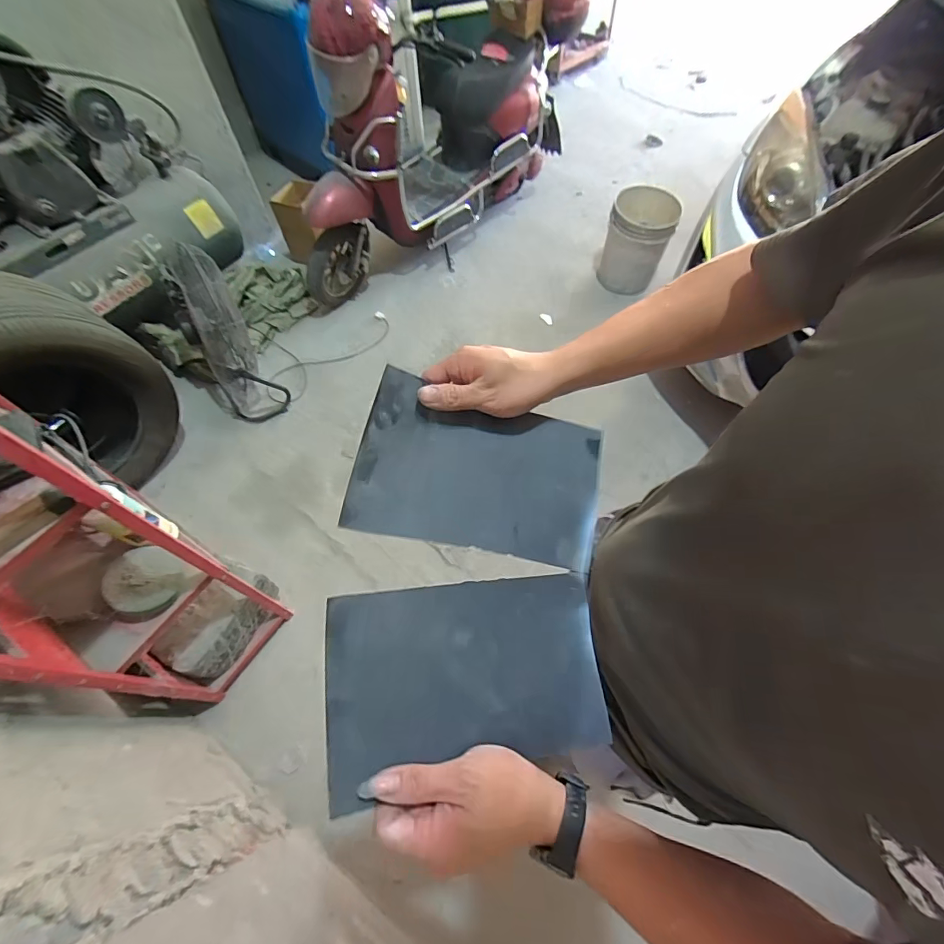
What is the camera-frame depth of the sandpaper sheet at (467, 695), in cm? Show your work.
Opposite edges: (325, 699), (604, 699)
Real span across the view ≈ 22.3 cm
Span in pixels = 604 − 325 = 279 px
Focal length ≈ 440 px
Depth = focal length × real span / span in pixels = 440 × 22.3 / 279 = 35.2 cm
